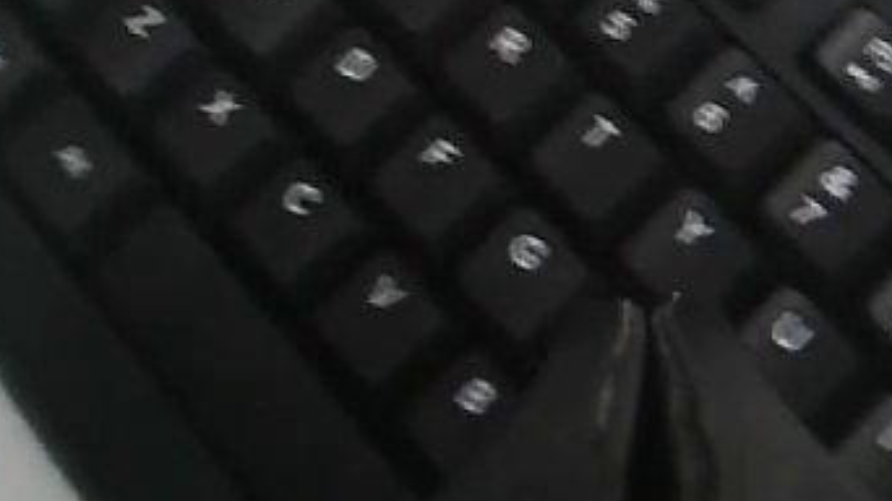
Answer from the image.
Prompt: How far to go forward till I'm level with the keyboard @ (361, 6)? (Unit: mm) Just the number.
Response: 87

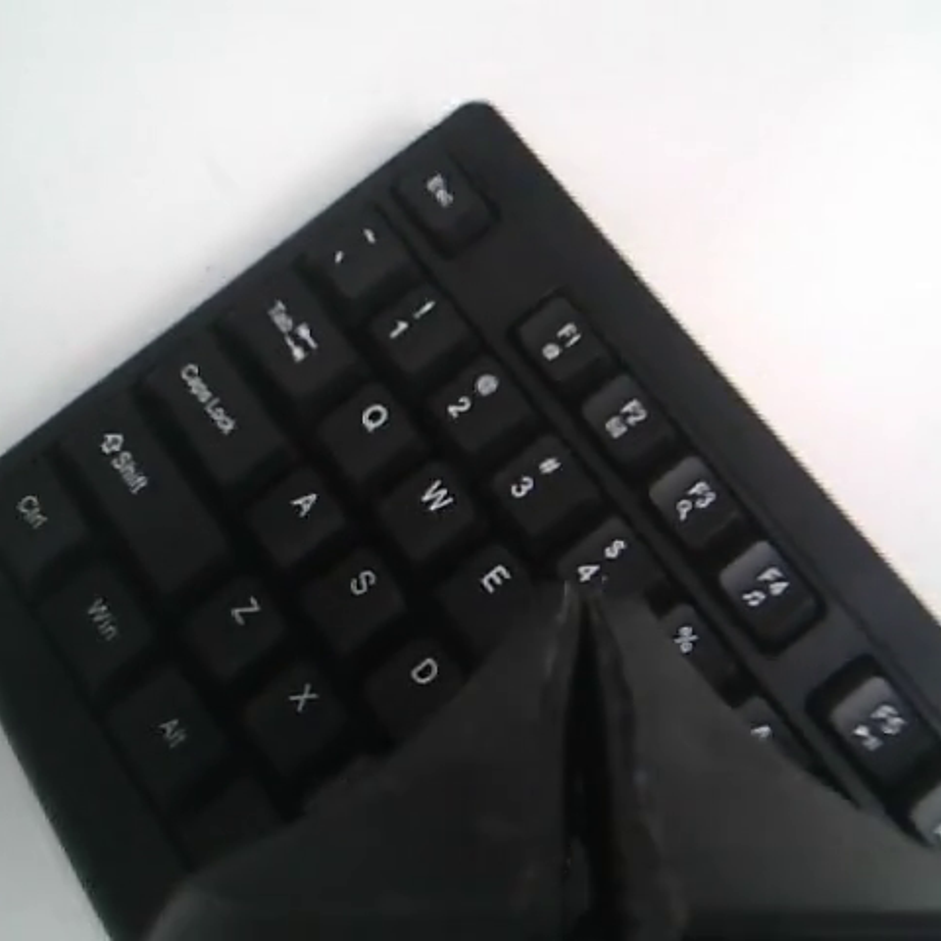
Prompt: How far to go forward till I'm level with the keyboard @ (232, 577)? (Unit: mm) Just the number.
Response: 53

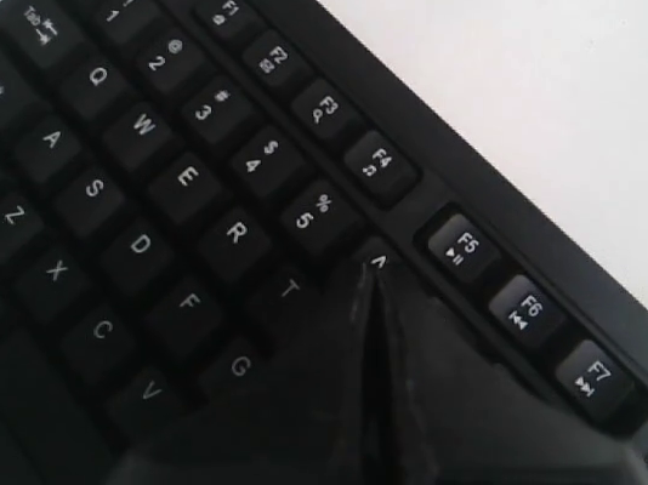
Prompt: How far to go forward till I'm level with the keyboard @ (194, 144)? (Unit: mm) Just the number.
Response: 41

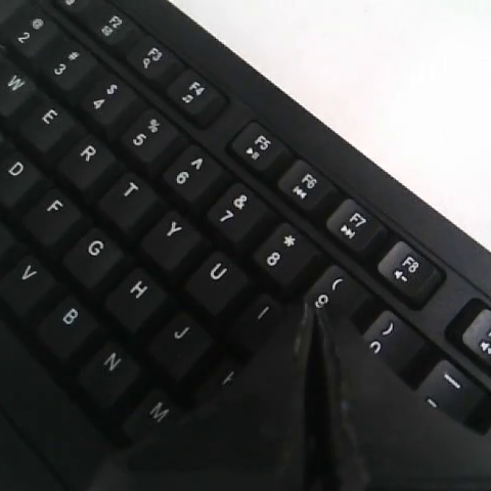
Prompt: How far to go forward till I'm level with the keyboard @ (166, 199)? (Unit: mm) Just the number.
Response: 46

